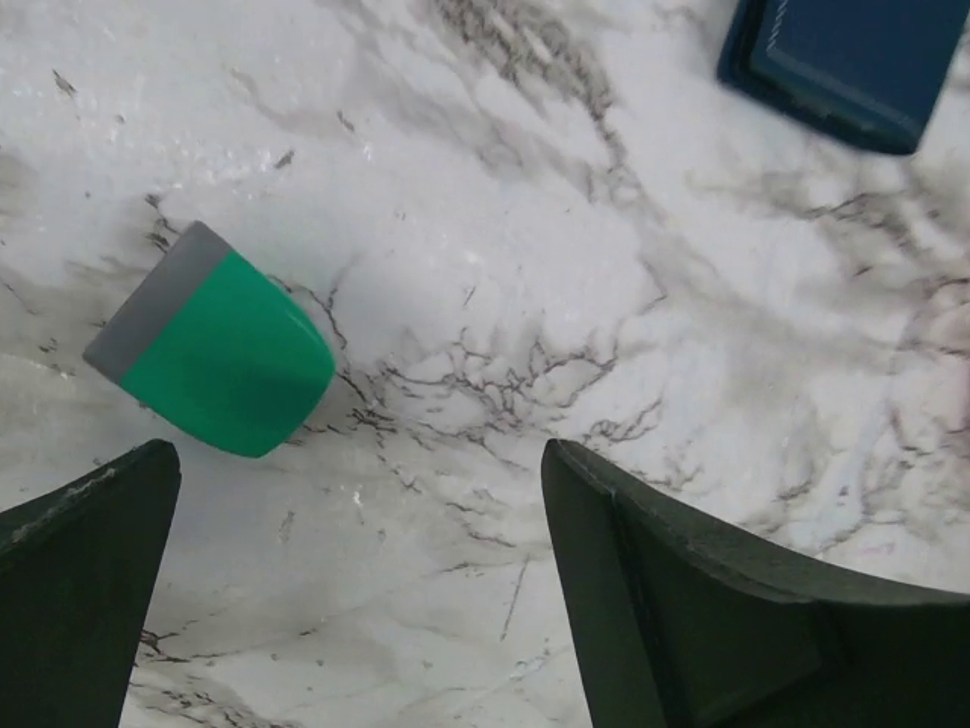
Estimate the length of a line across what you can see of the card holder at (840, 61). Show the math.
Physical span ≈ 7.0 cm
Opposite edges: (719, 77), (944, 77)
Span in the image = 944 - 719 = 225 px
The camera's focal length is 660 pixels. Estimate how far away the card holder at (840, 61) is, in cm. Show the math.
Depth = focal length × physical span / span in the image = 660 × 7.0 / 225 = 20.5 cm
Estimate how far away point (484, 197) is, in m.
0.191
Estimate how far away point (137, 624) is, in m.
0.124
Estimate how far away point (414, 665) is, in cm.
21.6
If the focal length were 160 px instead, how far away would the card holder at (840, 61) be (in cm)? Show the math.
Depth = focal length × physical span / span in the image = 160 × 7.0 / 225 = 5.0 cm
